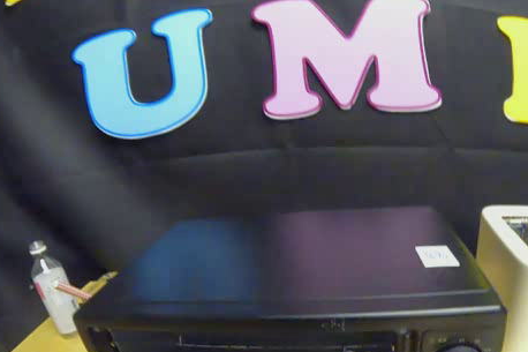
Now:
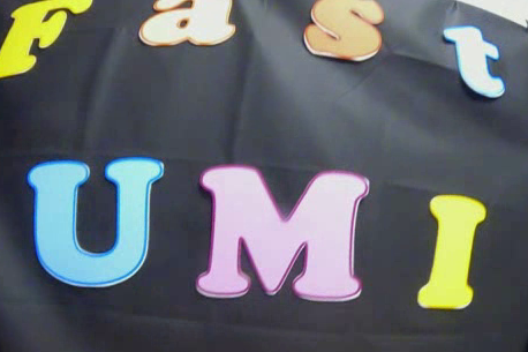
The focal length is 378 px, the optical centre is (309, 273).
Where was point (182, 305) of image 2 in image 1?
[251, 135]
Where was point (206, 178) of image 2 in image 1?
[258, 12]
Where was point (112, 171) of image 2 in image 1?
[159, 27]
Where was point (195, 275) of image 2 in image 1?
[261, 100]
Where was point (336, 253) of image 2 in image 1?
[408, 63]
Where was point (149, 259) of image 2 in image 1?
[211, 93]
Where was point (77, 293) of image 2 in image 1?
[138, 149]
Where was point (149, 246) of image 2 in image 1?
[209, 81]
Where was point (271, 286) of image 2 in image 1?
[344, 101]
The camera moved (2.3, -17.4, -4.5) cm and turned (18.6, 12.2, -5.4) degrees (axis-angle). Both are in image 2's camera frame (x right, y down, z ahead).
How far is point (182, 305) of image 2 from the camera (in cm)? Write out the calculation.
Same point in image 1: (251, 135)
Lens distortion: too large to triangulate
Depth by eye ≈ 79.9 cm
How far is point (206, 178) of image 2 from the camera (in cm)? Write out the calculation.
Same point in image 1: (258, 12)
Lens distortion: too large to triangulate
Depth by eye ≈ 76.9 cm
